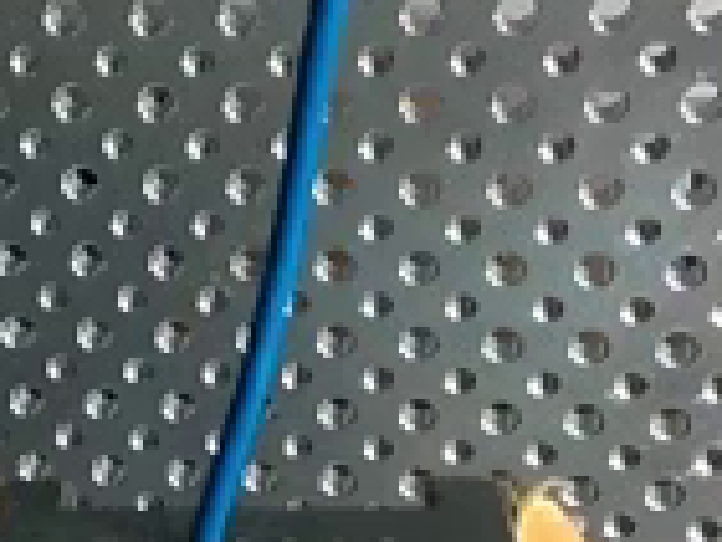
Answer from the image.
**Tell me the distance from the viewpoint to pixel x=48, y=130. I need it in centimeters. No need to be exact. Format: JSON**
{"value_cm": 36}

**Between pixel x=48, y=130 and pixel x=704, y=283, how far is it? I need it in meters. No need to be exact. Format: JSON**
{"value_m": 0.16}

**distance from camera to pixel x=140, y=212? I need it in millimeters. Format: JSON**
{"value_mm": 364}

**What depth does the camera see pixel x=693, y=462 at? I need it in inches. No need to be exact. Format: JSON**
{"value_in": 15}

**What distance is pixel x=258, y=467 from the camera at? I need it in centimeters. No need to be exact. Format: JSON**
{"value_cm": 39}

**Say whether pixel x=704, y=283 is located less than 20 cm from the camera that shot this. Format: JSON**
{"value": false}

